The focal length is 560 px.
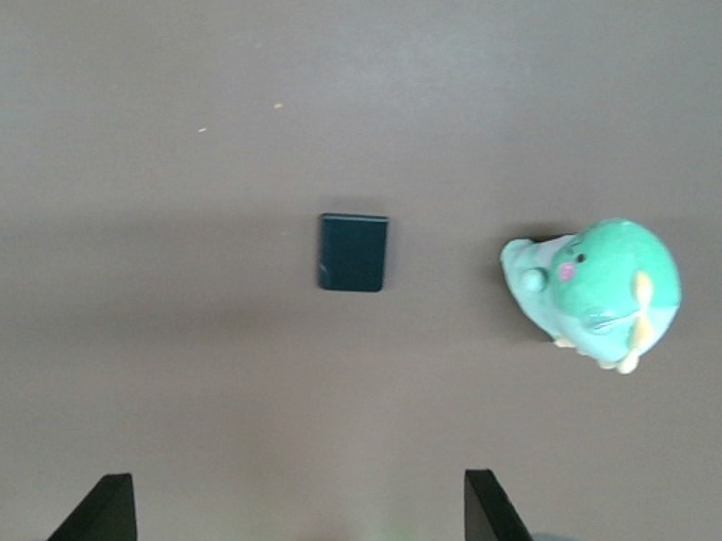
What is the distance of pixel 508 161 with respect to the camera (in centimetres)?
61.0

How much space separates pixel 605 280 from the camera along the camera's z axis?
46.8 cm

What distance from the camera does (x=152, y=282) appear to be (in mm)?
617

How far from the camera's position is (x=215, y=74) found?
56.9 centimetres

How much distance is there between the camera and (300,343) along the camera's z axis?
0.65 meters

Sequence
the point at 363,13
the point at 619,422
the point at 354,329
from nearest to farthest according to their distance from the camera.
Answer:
the point at 363,13 → the point at 354,329 → the point at 619,422

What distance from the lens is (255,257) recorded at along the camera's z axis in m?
0.62

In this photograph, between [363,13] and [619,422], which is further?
[619,422]

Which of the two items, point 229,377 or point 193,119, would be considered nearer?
point 193,119

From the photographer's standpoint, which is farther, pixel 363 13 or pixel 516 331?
pixel 516 331

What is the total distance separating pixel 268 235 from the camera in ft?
2.01

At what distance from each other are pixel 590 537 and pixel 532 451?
0.517 feet

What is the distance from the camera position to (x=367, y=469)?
0.69 meters

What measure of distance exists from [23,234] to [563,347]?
62.3cm

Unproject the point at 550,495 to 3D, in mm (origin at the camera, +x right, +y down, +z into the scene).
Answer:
(241, 286, 717)

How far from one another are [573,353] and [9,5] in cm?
71.1

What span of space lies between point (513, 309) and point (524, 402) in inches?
4.73

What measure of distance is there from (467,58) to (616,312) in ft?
0.97

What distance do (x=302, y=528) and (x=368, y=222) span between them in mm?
404

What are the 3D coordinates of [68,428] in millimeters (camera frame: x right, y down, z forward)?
(-352, 190, 655)

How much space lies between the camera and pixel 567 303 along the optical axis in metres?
0.49

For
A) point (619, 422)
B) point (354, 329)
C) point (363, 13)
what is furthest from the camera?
point (619, 422)

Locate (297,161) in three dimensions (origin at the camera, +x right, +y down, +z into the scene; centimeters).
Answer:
(-6.7, -11.6, 59.7)
